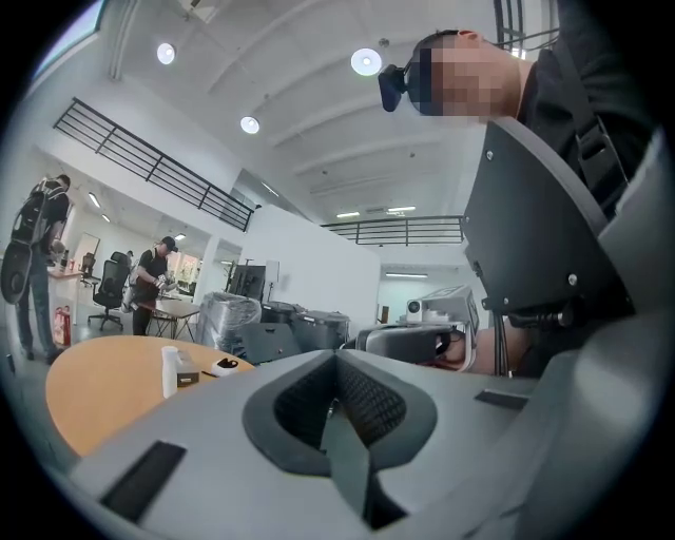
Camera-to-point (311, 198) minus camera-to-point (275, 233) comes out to 474 cm.
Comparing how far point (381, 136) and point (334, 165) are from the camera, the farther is point (334, 165).
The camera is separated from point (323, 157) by 707 cm.
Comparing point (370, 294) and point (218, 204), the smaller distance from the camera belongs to point (370, 294).
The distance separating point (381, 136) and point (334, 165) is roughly 279 cm.
